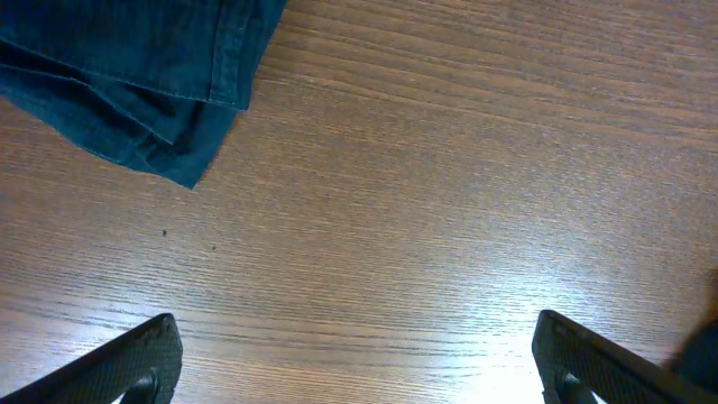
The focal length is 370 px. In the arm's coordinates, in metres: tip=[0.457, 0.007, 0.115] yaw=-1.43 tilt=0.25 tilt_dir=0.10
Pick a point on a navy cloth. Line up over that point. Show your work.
Navy cloth: pixel (130, 71)
Going straight down, the gripper lands at: (355, 217)
Gap right in the picture ≈ -0.100 m
Gap up in the picture ≈ 0.075 m
Picture right, in the arm's axes = (cos(yaw), sin(yaw)) = (cos(-1.43), sin(-1.43)) = (0.140, -0.990)
Picture up, in the arm's axes = (-sin(yaw), cos(yaw)) = (0.990, 0.140)
Move = gap right × picture right + gap up × picture up = -0.100 × (0.140, -0.990) + 0.075 × (0.990, 0.140) = (0.060, 0.110) m
New position = tip + move = (0.457, 0.007) + (0.060, 0.110) = (0.517, 0.117) m
Distance to move = √(0.060² + 0.110²) = 0.125 m
Lined up before moving (within 0.02 m)? 0.125 ≥ 0.02, so no
